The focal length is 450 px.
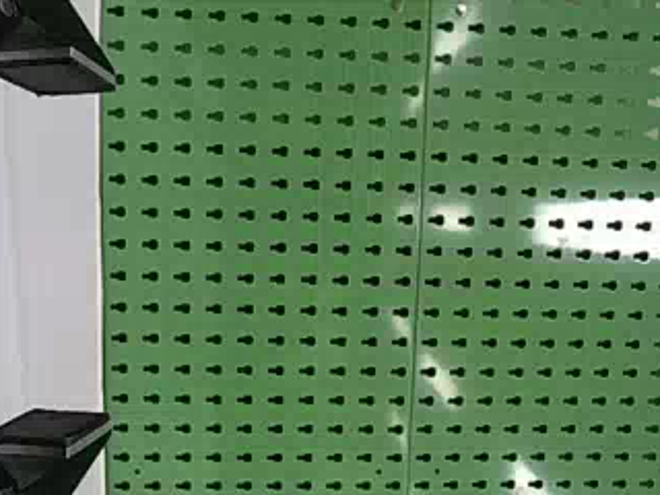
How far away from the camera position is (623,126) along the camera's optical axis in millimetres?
717

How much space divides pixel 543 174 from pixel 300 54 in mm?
428

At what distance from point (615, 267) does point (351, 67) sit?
539 mm

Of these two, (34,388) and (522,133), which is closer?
(34,388)

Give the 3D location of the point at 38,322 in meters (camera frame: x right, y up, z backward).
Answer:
(-0.386, -0.099, -0.578)

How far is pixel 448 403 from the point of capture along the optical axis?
0.738 metres

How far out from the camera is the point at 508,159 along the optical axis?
710 mm

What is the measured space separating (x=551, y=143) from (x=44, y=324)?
795 mm

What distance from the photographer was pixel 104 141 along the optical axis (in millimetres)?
669

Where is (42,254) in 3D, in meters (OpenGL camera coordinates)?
(-0.379, -0.009, -0.578)

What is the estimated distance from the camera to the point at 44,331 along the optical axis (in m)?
0.588

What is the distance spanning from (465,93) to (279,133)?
296mm

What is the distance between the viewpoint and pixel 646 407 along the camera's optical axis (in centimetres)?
76.0

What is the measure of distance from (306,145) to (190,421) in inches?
18.86

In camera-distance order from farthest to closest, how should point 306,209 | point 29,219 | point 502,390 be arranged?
point 502,390
point 306,209
point 29,219

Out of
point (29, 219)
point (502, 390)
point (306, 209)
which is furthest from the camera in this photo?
point (502, 390)

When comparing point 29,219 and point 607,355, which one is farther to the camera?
point 607,355

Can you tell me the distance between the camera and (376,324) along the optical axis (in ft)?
2.358

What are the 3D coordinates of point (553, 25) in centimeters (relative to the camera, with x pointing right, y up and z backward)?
(35.0, 34.7, -69.8)

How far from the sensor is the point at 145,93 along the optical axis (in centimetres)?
66.7

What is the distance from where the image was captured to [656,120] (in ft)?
2.363

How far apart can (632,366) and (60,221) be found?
925 mm

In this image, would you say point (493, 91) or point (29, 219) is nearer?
point (29, 219)
